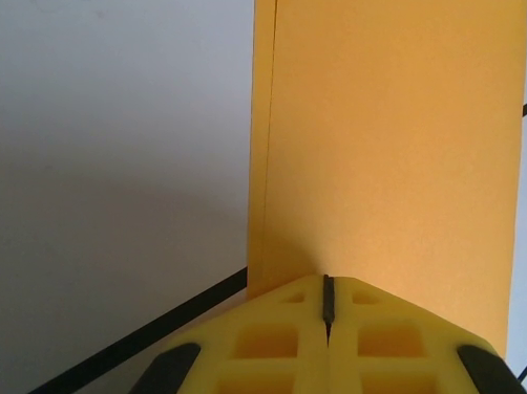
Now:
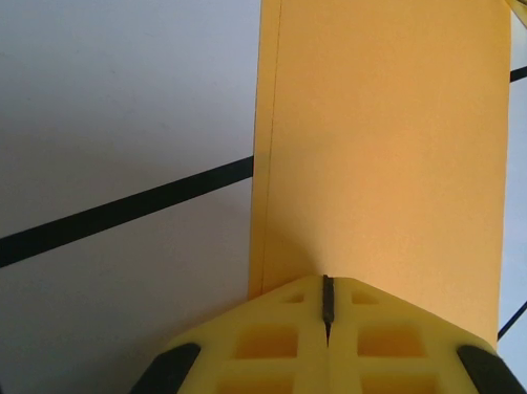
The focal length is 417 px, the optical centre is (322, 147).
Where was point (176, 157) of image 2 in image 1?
[141, 305]
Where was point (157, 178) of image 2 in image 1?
[124, 330]
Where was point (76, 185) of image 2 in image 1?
[40, 359]
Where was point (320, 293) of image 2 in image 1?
on the gripper
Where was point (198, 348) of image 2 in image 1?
on the gripper
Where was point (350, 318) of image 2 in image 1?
on the gripper
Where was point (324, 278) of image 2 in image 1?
on the gripper
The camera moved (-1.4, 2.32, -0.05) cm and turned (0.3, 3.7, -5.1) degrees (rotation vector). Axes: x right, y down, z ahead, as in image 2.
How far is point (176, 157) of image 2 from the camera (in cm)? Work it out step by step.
In image 1: (141, 305)
Lens distortion: small
Corrected for the turn = (141, 305) rotated by (-0.3, -3.7, 5.1) degrees = (94, 294)
Disparity in y = 294 - 157 = 137 px
Pixels from centre = 294 - 147 = 147 px
Depth = (focal length · move down - pixels from centre · move ahead) / disparity = (417 · 2.32 - 147 · (-0.05)) / 137 = (967.44 - (-7.35)) / 137 = 974.79 / 137 = 7.1 cm
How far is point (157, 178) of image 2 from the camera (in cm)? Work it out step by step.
In image 1: (124, 330)
Lens distortion: small
Corrected for the turn = (124, 330) rotated by (-0.3, -3.7, 5.1) degrees = (73, 319)
Disparity in y = 319 - 178 = 141 px
Pixels from centre = 319 - 147 = 172 px
Depth = (focal length · move down - pixels from centre · move ahead) / disparity = (417 · 2.32 - 172 · (-0.05)) / 141 = (967.44 - (-8.6)) / 141 = 976.04 / 141 = 6.9 cm
